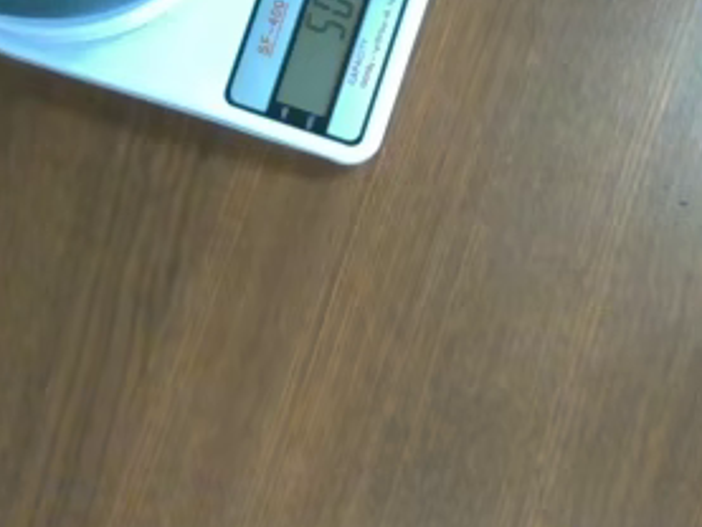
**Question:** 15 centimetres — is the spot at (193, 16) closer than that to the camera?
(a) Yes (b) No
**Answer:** b

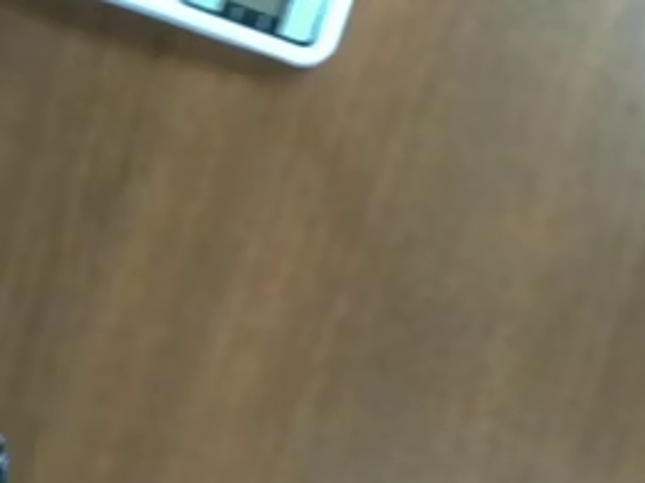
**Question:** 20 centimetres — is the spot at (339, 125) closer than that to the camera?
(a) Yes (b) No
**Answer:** b

